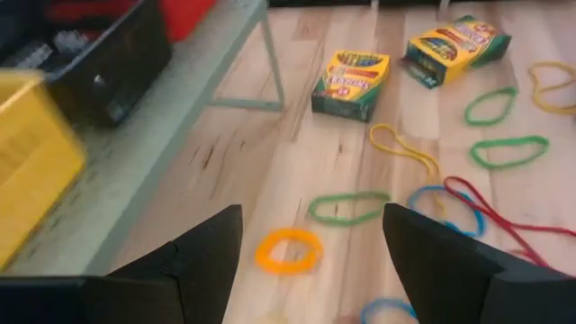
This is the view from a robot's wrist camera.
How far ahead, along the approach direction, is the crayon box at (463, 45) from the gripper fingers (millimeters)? About 291 mm, forward only.
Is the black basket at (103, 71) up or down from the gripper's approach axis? The gripper should go up.
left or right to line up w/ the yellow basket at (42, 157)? Left, no doubt.
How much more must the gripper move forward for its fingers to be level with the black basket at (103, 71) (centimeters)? 7.9 cm in the pointing direction.
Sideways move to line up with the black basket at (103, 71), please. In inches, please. Around 4.7 in to the left.
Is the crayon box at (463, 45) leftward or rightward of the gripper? Hmm, right.
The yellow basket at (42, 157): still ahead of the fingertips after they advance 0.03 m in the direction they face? Yes.
